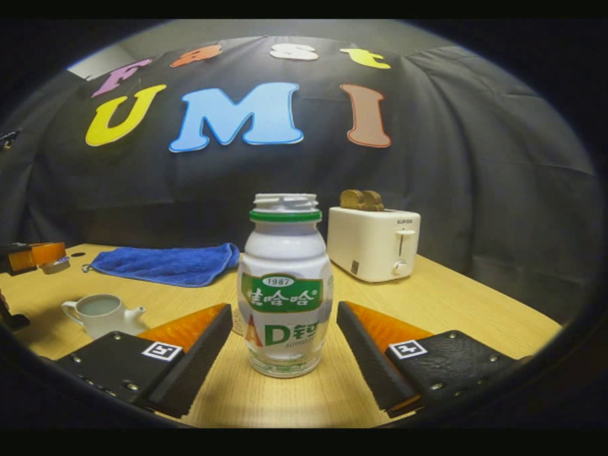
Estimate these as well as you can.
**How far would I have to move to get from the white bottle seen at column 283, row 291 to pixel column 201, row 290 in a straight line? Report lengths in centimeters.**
25.1 centimetres

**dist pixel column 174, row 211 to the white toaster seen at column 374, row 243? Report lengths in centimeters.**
50.7 centimetres

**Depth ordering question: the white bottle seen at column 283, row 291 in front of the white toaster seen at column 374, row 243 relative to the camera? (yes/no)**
yes

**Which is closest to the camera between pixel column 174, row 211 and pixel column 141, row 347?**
pixel column 141, row 347

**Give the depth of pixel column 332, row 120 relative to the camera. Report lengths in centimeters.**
48.3 centimetres

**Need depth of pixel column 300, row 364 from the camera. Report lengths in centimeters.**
13.3 centimetres

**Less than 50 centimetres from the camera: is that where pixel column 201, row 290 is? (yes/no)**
yes

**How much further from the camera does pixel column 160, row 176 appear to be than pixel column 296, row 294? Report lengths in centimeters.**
33.1 centimetres

